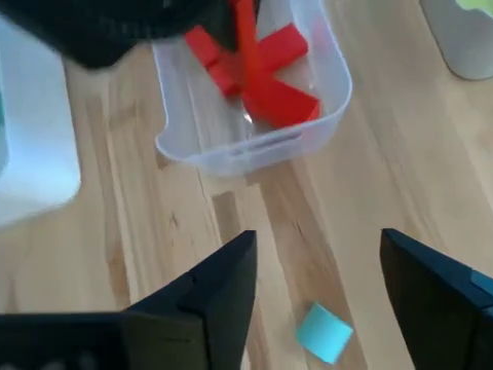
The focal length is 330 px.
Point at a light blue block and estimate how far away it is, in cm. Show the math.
Location: (324, 333)
Endpoints: (304, 320), (343, 348)
Apparent size = √((343 - 304)² + (348 - 320)²) = 48 px
Physical size ≈ 3.5 cm
Distance from the camera = focal length · physical size / apparent size = 330 · 3.5 / 48 = 24.1 cm
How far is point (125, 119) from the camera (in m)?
0.322
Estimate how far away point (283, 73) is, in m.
0.316
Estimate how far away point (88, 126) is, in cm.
32.4
